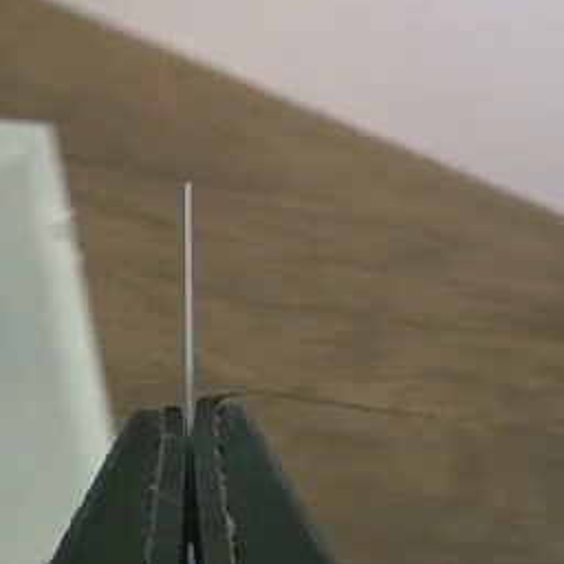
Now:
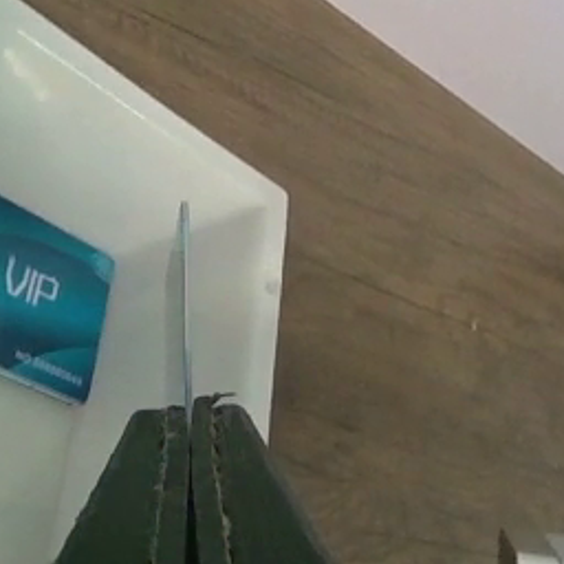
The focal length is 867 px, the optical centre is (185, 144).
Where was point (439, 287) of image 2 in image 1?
[398, 380]
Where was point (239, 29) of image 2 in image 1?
[125, 137]
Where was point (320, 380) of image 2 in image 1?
hidden
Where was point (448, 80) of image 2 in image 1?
[400, 138]
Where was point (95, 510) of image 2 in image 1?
on the gripper
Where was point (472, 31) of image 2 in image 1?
[410, 88]
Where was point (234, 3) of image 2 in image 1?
[120, 108]
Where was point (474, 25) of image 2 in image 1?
[410, 82]
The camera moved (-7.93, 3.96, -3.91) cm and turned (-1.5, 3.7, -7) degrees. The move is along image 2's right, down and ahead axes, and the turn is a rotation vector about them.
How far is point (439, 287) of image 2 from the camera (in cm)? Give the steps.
Match in image 1: (398, 380)
Lens distortion: small
Without the rotation = (398, 380) rotated by (1.5, -3.7, 7) degrees = (310, 373)
Shift in x = 310 - 439 = -129 px
Pixels from centre = 310 - 185 = 125 px
Depth = (focal length × move right - pixels from centre × move ahead) / shift = (867 × (-7.93) - 125 × (-3.91)) / (-129) = (-6875.31 - (-488.75)) / (-129) = -6386.56 / (-129) = 49.5 cm
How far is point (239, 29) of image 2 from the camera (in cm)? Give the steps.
Match in image 1: (125, 137)
Lens distortion: small
Without the rotation = (125, 137) rotated by (1.5, -3.7, 7) degrees = (71, 103)
Shift in x = 71 - 239 = -168 px
Pixels from centre = 71 - 185 = -114 px
Depth = (focal length × move right - pixels from centre × move ahead) / shift = (867 × (-7.93) - (-114) × (-3.91)) / (-168) = (-6875.31 - 445.74) / (-168) = -7321.05 / (-168) = 43.6 cm
